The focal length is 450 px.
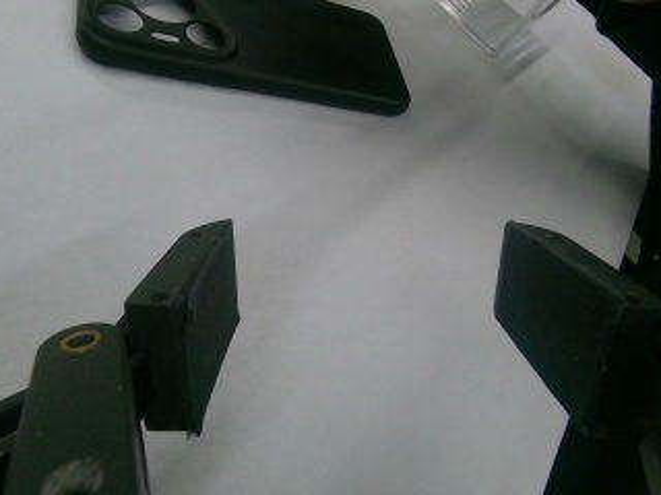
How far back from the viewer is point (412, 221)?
0.719 ft

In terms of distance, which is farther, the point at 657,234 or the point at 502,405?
the point at 657,234

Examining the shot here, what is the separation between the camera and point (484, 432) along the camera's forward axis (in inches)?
7.14

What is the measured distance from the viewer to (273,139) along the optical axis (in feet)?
0.674

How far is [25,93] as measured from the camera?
163 millimetres

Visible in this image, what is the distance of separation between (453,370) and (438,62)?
0.209m

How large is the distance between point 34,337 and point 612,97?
1.515 feet

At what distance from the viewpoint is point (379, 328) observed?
0.598 feet

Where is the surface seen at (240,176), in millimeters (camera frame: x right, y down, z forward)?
(-38, -30, 188)

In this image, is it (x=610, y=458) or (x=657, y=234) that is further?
(x=657, y=234)

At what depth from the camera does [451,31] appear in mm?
329

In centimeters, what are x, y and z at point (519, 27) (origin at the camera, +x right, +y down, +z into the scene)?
(14.9, -17.4, 35.5)

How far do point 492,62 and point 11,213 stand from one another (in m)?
0.320

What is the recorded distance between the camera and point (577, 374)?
82 millimetres

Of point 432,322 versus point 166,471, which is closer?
point 166,471

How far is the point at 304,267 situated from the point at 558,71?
0.322 meters

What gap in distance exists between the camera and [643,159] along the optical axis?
0.368 metres

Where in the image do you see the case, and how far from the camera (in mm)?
(246,52), 209 mm

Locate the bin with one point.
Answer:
(492, 17)
